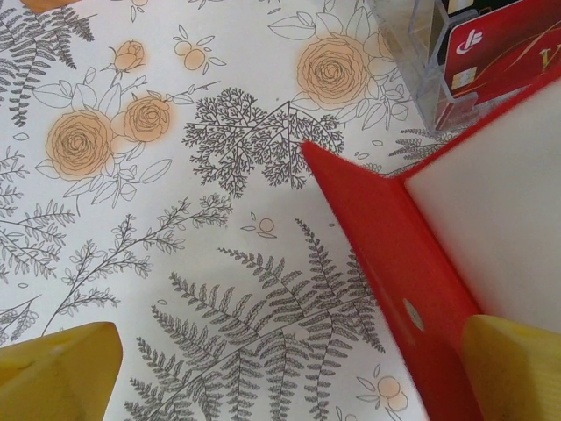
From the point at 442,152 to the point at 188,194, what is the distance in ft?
0.441

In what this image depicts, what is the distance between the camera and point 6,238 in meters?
0.189

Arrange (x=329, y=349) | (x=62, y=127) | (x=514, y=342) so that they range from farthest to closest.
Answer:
(x=62, y=127)
(x=329, y=349)
(x=514, y=342)

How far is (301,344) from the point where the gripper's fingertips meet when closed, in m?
0.085

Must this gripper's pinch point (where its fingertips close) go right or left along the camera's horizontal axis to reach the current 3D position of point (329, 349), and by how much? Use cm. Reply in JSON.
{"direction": "right", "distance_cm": 2.1}

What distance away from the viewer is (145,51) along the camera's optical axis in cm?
19.5

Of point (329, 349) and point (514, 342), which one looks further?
point (329, 349)

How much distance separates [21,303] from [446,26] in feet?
0.809

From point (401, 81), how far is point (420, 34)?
28 mm

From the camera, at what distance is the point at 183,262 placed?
7.10 inches

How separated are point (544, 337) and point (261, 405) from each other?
0.447ft

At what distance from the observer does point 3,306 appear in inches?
7.31

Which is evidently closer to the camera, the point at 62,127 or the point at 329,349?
the point at 329,349

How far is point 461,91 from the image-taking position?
0.157 m

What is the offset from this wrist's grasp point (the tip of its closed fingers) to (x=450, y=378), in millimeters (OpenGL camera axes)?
(46, -13, -2)

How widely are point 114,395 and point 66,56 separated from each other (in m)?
0.192

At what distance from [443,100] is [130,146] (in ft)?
0.540

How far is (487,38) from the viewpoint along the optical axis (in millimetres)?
139

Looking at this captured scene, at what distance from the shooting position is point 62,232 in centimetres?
18.7

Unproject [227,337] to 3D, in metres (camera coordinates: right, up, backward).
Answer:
(-0.029, -0.065, -0.175)

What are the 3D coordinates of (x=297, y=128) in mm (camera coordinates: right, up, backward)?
(8, 44, -183)

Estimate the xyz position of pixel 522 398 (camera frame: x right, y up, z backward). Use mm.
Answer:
(50, -39, -70)

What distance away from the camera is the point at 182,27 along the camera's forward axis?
19.4 centimetres

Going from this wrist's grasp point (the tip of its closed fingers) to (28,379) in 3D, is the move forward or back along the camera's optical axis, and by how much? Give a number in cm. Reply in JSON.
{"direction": "back", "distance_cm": 2.9}

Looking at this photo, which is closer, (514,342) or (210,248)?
(514,342)

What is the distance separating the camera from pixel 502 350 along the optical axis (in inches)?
3.01

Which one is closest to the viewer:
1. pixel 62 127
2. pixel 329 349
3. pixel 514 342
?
pixel 514 342
